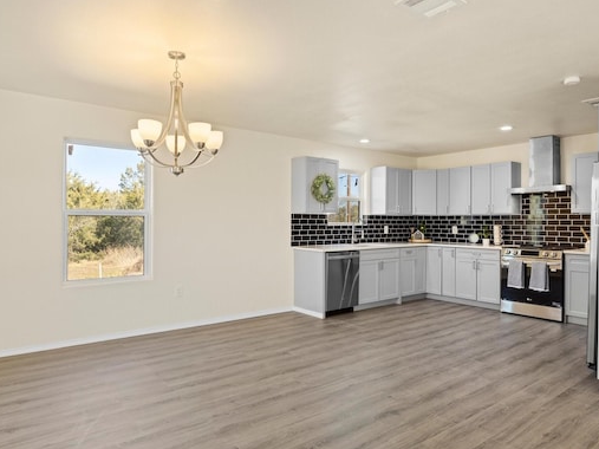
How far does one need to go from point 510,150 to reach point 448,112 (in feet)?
8.08

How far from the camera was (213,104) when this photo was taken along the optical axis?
438 cm

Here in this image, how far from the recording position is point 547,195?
6.04 meters

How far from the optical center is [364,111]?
180 inches

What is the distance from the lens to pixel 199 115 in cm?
485

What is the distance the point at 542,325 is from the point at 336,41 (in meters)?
4.34

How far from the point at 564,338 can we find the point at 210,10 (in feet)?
15.3

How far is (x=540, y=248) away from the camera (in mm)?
5592

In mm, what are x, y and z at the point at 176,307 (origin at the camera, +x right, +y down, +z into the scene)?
(-1426, 969, 5060)

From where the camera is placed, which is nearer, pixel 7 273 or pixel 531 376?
pixel 531 376

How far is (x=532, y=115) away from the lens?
4631 millimetres

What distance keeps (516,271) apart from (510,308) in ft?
1.74

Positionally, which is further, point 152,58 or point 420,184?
point 420,184

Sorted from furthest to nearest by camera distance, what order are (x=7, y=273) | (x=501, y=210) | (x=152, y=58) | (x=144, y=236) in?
(x=501, y=210)
(x=144, y=236)
(x=7, y=273)
(x=152, y=58)

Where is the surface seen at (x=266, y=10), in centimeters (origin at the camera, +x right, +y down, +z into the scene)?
(-18, -120, 239)

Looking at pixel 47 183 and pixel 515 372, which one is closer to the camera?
pixel 515 372

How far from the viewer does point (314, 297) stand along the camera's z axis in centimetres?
571

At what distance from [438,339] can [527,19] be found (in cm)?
320

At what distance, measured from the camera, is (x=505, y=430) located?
2.57 m

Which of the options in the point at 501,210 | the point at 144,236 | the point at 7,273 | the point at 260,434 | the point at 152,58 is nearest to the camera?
the point at 260,434

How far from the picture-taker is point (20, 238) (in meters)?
4.14

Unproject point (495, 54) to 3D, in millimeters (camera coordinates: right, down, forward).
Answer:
(1388, -1199, 2980)

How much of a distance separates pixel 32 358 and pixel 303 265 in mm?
3206
